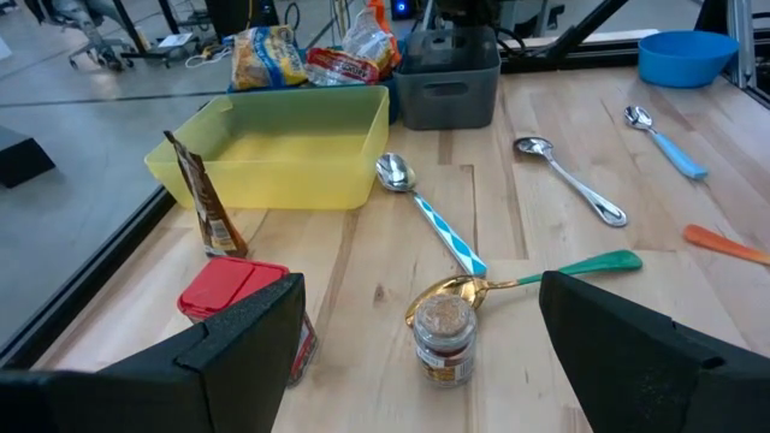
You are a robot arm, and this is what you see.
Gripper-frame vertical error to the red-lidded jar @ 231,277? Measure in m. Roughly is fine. down by 0.07 m
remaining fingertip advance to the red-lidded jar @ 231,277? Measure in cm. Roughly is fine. 13 cm
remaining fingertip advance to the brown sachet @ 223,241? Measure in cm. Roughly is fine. 23 cm
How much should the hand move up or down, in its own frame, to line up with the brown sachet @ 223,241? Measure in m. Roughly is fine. down by 0.09 m
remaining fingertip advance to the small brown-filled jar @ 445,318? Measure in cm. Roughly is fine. 11 cm
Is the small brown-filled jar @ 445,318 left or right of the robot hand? right
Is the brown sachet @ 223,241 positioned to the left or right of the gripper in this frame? left
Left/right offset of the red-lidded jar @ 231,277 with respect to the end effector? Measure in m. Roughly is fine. left by 0.11 m
